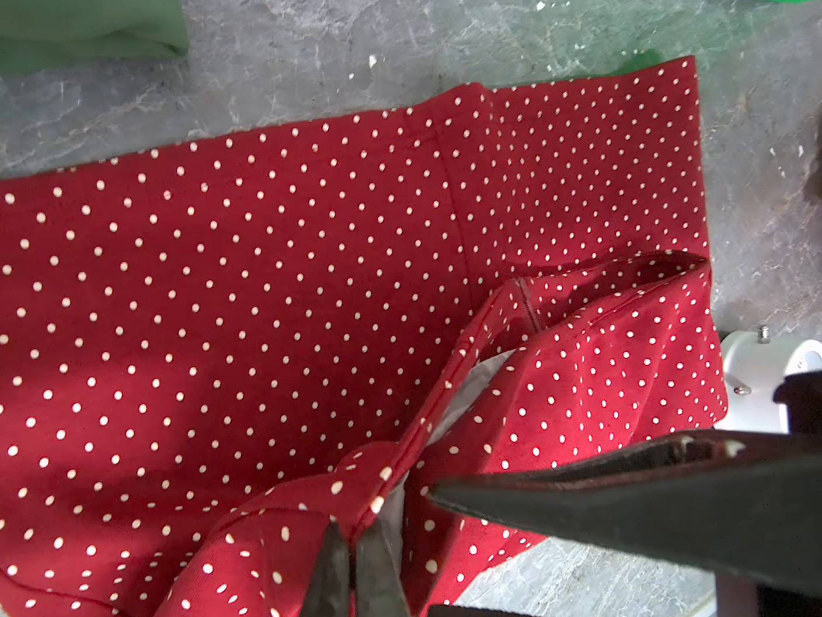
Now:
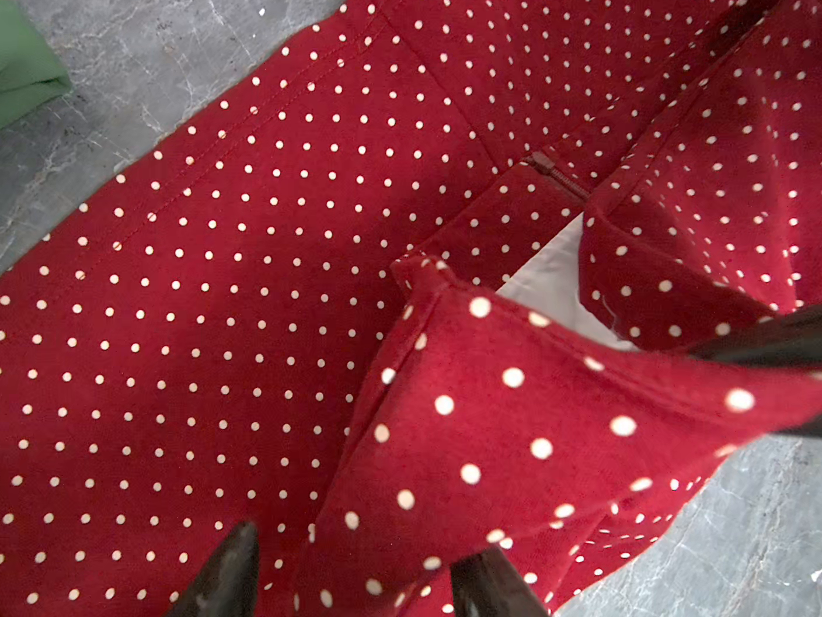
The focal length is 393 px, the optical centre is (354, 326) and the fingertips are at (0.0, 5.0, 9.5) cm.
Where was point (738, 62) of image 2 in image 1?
[665, 292]
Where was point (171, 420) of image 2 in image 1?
[152, 349]
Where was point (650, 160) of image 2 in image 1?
[590, 326]
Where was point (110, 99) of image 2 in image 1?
[209, 77]
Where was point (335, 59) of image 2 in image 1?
[389, 144]
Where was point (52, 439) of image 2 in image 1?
[47, 319]
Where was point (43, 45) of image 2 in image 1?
[179, 12]
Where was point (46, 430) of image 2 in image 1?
[46, 310]
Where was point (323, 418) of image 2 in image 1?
[269, 400]
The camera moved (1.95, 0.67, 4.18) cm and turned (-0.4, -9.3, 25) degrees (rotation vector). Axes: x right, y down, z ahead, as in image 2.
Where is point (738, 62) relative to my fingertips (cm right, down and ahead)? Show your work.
In image 1: (665, 292)
Lens distortion: small, but non-square pixels can throw off triangulation
Estimated depth ≈ 17.6 cm
Right of the camera ≈ 17.3 cm
Down from the camera ≈ -11.1 cm
From the fingertips = (right, down, depth) − fingertips = (17.3, -11.1, 17.6) − (0.0, 5.0, 9.5) = (17.3, -16.1, 8.1) cm
Between the fingers? no
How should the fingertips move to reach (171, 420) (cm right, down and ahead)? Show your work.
In image 1: (152, 349)
Lens distortion: small
With the camera's turn undone = (152, 349) rotated by (0.4, 9.3, -25) degrees = (251, 410)
Shift in x = 251 − 171 = 80 px
Pixels from centre = 251 − 354 = -103 px
Depth = (focal length × move right − pixels from centre × move ahead) / shift = (393 × 1.95 − (-103) × 4.18) / 80 = (766.35 − (-430.54)) / 80 = 1196.89 / 80 = 15.0 cm
Right of the camera ≈ -7.0 cm
Down from the camera ≈ 3.4 cm
From the fingertips = (right, down, depth) − fingertips = (-7.0, 3.4, 15.0) − (0.0, 5.0, 9.5) = (-7.0, -1.6, 5.5) cm
Between the fingers? no
